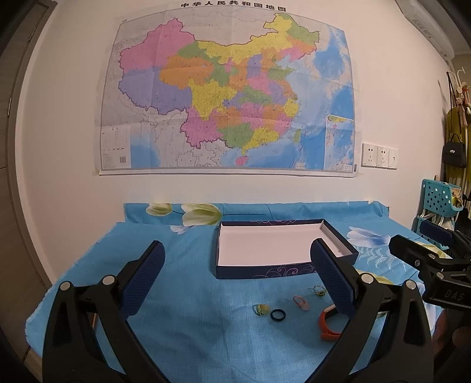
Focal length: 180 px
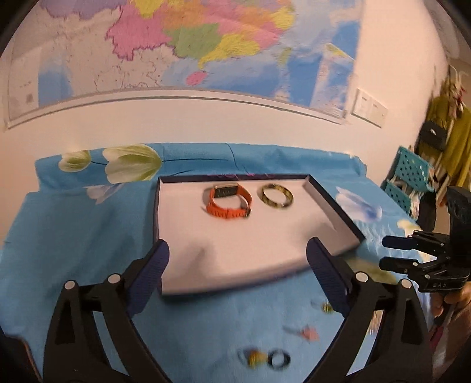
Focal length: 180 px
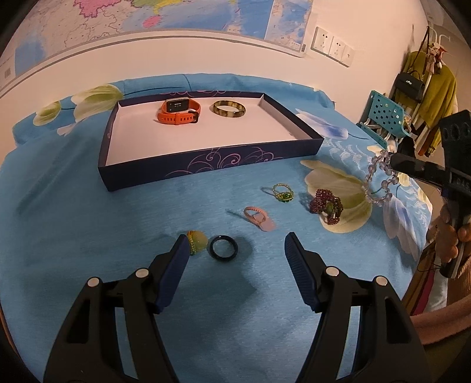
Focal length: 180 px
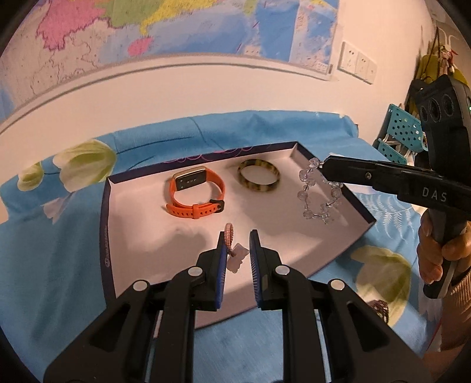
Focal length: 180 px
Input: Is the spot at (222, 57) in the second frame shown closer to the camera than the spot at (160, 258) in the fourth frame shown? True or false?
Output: False.
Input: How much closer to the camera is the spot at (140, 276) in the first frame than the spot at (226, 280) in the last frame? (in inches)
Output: 3.1 inches.
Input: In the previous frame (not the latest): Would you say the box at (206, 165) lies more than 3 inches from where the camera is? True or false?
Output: True.
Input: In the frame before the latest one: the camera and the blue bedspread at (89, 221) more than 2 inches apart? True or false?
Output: True.
